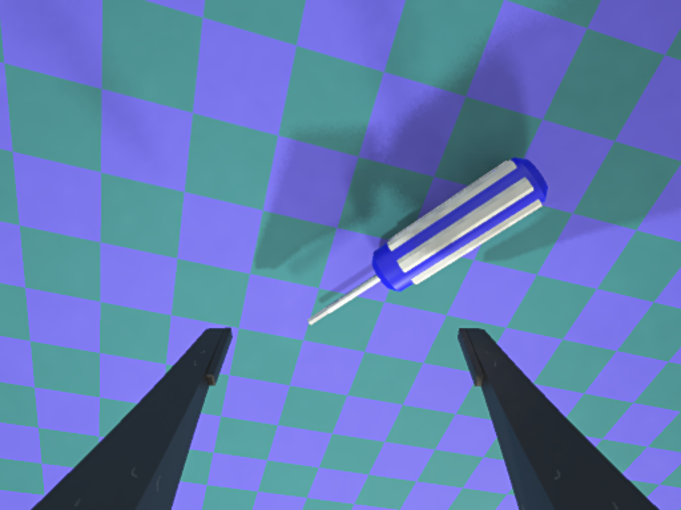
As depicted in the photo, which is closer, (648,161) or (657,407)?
(648,161)

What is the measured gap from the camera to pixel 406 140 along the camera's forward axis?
0.497 ft

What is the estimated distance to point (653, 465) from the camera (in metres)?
0.25

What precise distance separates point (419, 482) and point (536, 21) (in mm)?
238

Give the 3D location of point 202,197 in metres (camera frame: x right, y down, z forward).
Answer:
(-0.051, -0.022, 0.160)

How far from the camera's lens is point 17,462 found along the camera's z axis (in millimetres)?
230

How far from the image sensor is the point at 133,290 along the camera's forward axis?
0.18m

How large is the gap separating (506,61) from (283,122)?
3.00 inches

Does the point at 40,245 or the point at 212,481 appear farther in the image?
the point at 212,481

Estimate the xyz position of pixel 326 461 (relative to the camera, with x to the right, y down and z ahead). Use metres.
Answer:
(-0.008, 0.115, 0.238)

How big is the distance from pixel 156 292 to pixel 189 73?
0.09 metres

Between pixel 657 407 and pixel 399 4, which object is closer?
pixel 399 4

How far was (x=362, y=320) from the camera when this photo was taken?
19.0 cm

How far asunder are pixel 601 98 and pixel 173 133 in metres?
0.15

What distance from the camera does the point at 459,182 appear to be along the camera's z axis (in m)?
0.16

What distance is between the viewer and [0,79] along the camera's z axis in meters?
0.14

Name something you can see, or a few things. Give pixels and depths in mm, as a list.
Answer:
- screwdriver (454, 229): 148 mm

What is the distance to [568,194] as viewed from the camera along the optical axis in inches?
6.45
